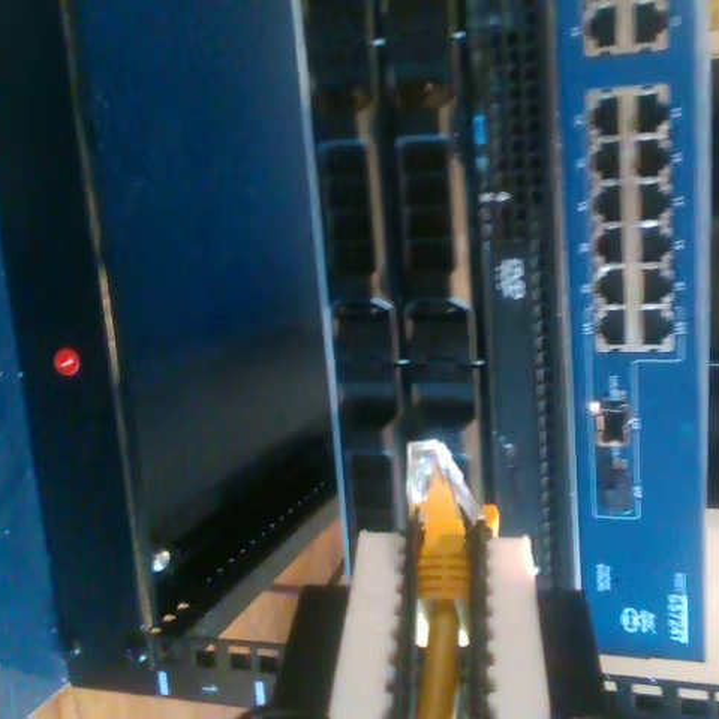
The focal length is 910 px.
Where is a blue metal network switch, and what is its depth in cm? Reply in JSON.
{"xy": [632, 59], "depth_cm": 29.4}
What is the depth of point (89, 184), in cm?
35.0
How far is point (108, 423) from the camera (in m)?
0.366
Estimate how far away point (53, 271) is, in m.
0.357
